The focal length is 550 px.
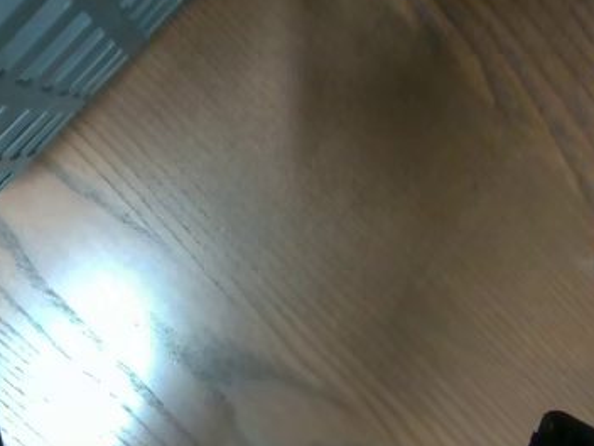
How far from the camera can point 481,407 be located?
13.14 inches

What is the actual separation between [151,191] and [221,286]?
0.07 m

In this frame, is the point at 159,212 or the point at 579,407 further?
the point at 579,407

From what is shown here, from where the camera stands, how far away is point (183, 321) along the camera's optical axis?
308mm

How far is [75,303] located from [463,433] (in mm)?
244

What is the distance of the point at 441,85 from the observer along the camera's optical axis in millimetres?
310

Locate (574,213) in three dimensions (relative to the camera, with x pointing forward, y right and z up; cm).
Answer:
(32.6, 15.9, 0.5)

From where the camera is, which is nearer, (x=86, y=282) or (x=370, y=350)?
(x=86, y=282)

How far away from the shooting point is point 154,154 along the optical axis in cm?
29.8

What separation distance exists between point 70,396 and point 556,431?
0.938 ft

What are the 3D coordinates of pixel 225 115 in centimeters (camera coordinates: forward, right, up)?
(30.0, -4.0, 5.8)

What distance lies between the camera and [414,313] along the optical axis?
323mm

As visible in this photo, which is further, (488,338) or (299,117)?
(488,338)

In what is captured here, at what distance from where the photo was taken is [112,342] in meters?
0.30

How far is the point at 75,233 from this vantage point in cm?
29.7

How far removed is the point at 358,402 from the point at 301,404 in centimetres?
3.4

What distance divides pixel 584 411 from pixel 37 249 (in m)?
0.34

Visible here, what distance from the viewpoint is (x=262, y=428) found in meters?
0.32

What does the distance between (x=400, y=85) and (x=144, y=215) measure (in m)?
0.16

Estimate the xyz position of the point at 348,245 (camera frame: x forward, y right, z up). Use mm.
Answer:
(314, 28, -13)

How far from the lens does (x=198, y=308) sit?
1.013 feet
